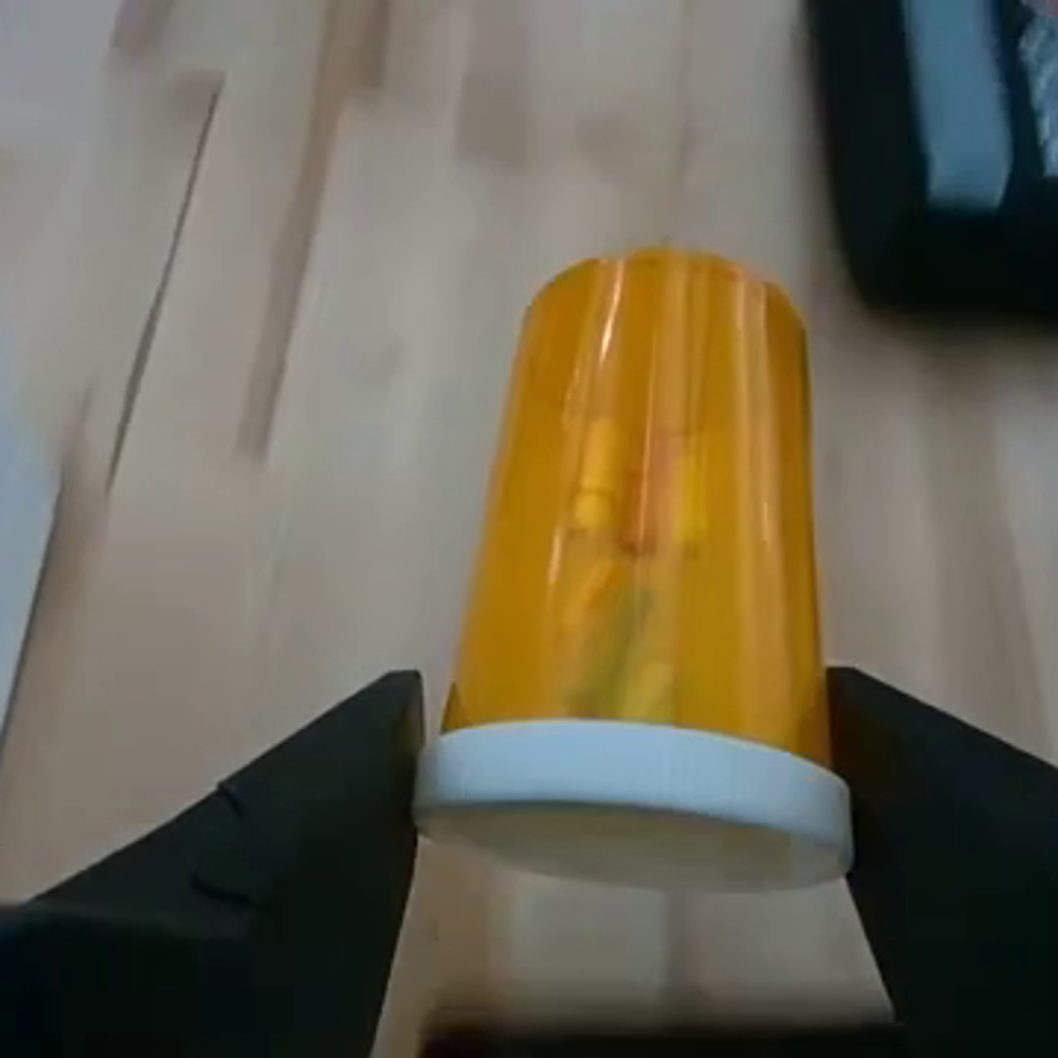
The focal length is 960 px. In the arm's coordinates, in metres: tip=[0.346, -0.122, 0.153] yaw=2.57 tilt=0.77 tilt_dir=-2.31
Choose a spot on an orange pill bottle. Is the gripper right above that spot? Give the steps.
Orange pill bottle: pixel (633, 559)
Spot straight below the gripper: (627, 703)
Offset right in the image ≈ -0.006 m
Offset up in the image ≈ 0.007 m
Image right, in the arm's axes = (cos(yaw), sin(yaw)) = (cos(2.57), sin(2.57)) = (-0.841, 0.541)
Image up, in the arm's axes = (-sin(yaw), cos(yaw)) = (-0.541, -0.841)
Move = offset right × image right + offset up × image up = -0.006 × (-0.841, 0.541) + 0.007 × (-0.541, -0.841) = (0.001, -0.009) m
New position = tip + move = (0.346, -0.122) + (0.001, -0.009) = (0.347, -0.131) m
Length of the move = √(0.001² + (-0.009)²) = 0.009 m
Lined up (within 0.02 m)? 0.009 < 0.02, so yes
